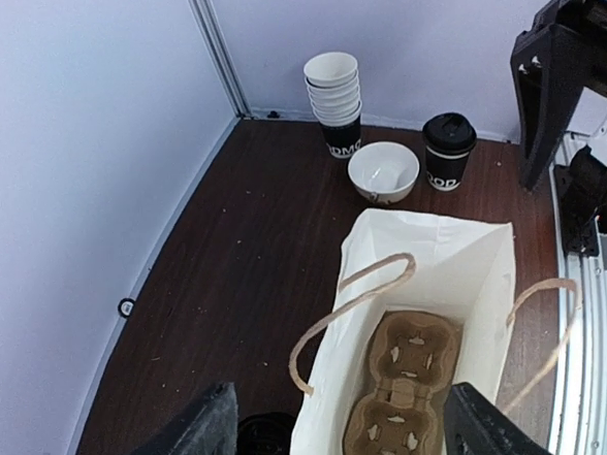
the brown pulp cup carrier at column 393, row 423 along-axis offset from the jaw tips = 190 mm
the brown pulp cup carrier at column 393, row 423 sideways distance from gripper = right by 69 mm
Vertical fingertip aim correction toward the brown pulp cup carrier at column 393, row 423 (wrist cam) = down
